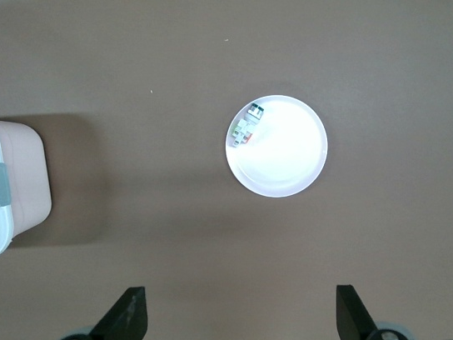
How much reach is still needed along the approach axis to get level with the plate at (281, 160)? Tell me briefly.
The along-axis distance from the fingertips to the plate at (281, 160) works out to 44.5 cm.

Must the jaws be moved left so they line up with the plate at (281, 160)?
No

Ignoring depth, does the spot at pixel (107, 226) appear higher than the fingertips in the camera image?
Yes.

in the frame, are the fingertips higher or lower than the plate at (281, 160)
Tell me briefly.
The fingertips are lower in the frame.

